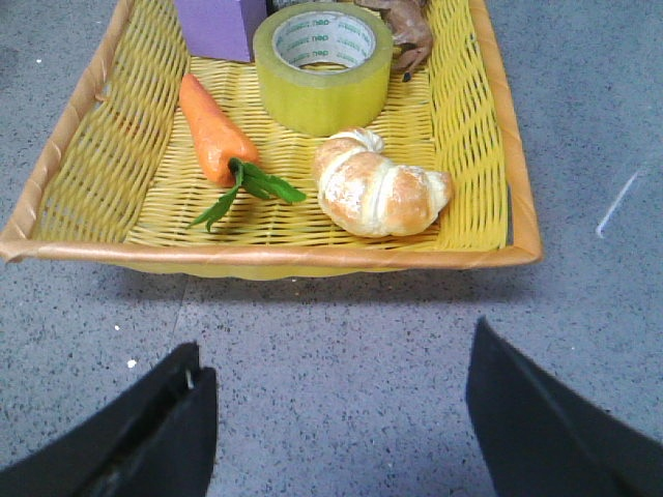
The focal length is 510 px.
- finger alignment to the purple box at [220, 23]: 0.097 meters to the left / 0.087 meters up
- forward distance from the jaw tips along the gripper's pointing direction to the carrot: 0.264 meters
- fingertips to the croissant: 0.207 meters
- end effector approach distance the yellow basket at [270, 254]: 0.148 meters
- left/right shift for the yellow basket: 0.034 meters to the left
- lateral correction for the carrot: Left
